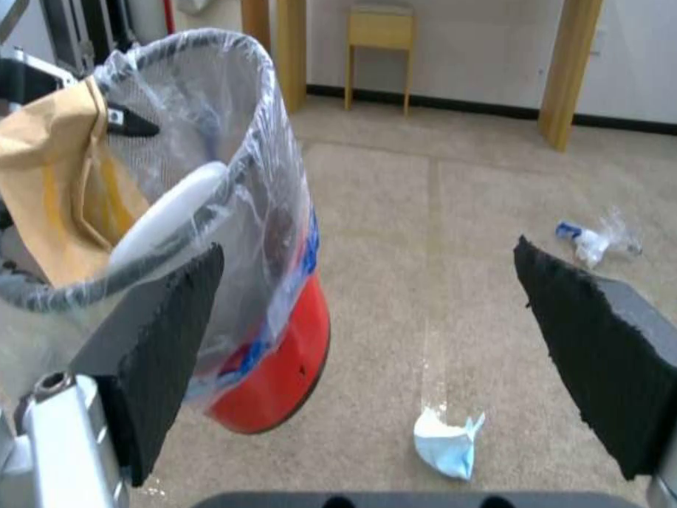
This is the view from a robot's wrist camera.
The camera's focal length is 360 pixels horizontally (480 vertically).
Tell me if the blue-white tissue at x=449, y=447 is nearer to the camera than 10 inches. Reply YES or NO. NO
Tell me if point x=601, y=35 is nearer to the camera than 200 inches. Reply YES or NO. YES
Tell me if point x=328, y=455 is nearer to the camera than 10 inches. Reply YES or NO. NO
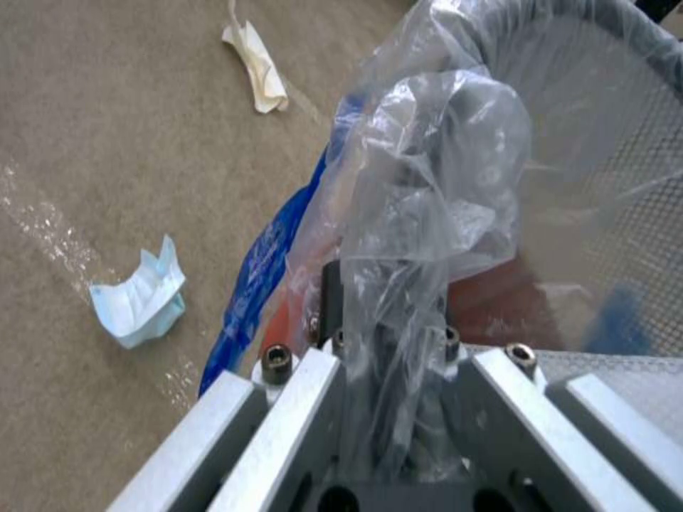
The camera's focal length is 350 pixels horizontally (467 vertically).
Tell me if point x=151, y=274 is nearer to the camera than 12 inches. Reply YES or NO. NO
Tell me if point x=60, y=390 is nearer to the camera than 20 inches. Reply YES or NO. YES
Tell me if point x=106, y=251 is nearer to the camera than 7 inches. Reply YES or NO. NO
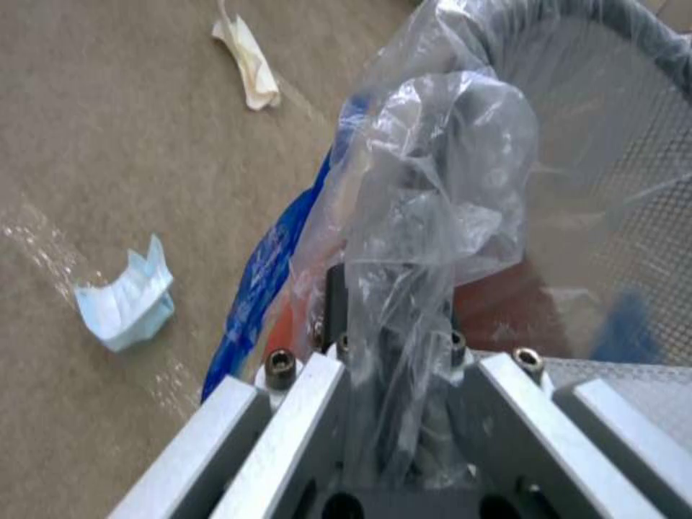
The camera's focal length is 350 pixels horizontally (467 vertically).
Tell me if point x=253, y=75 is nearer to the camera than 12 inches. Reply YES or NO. NO
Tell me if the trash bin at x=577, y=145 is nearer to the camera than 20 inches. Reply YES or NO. YES
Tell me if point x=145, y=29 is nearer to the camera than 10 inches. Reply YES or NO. NO
